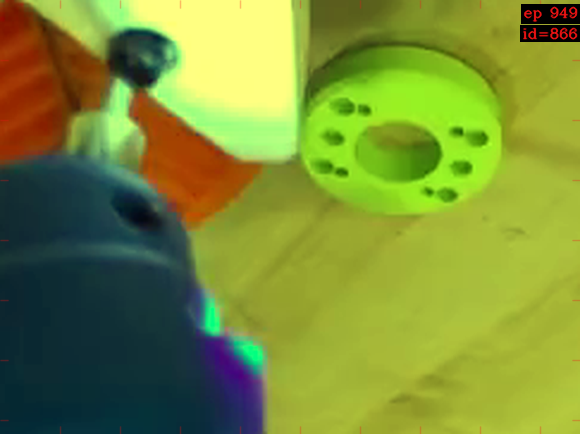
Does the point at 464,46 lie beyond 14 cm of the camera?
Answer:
Yes
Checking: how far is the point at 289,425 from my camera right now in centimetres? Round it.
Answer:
65 cm
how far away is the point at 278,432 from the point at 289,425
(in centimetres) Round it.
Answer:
2 cm
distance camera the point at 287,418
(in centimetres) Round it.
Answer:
64 cm
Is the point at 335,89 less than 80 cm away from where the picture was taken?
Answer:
Yes
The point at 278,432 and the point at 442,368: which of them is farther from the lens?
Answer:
The point at 278,432
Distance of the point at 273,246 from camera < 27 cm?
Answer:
No
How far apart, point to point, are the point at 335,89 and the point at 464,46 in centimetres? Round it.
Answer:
6 cm
